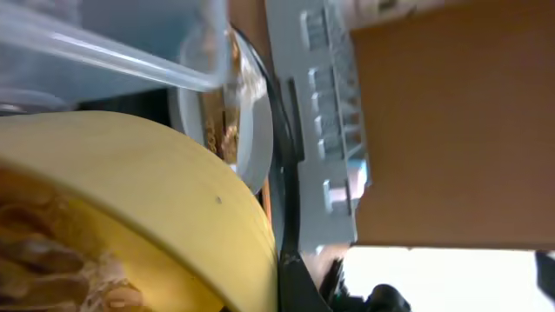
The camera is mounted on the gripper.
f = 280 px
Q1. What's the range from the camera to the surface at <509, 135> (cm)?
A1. About 65.9 centimeters

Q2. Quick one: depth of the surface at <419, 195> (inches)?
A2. About 35.0 inches

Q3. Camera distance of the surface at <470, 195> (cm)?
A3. About 77.5 centimeters

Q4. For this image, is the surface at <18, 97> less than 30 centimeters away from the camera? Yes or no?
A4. Yes

